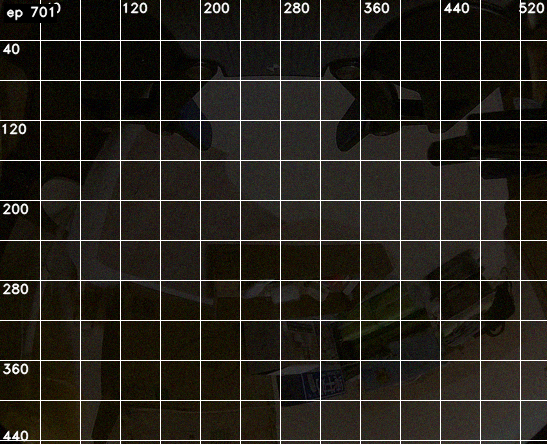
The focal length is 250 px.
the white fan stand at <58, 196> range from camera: 0.792 metres
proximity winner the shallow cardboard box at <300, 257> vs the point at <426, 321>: the shallow cardboard box at <300, 257>
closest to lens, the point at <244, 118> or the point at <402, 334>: the point at <244, 118>
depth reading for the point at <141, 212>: 0.341 metres
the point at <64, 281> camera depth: 0.792 metres
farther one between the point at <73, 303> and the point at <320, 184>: the point at <73, 303>
